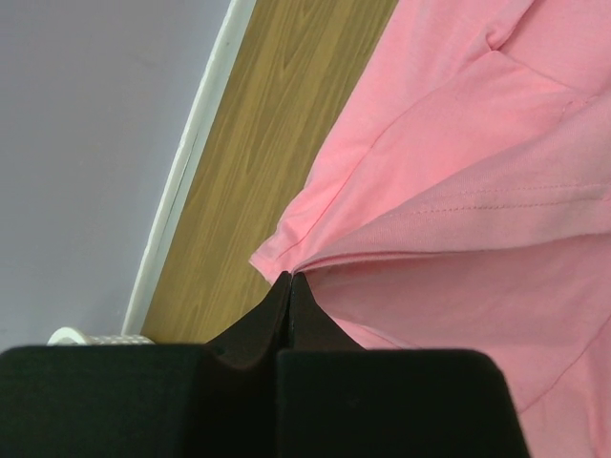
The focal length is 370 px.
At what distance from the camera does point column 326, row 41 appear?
About 0.299 meters from the camera.

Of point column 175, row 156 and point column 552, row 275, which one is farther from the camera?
It would be point column 175, row 156.

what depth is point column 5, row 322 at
It's 0.385 meters away.

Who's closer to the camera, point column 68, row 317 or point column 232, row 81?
Point column 232, row 81 is the nearer one.

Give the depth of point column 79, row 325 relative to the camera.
About 0.446 meters from the camera.

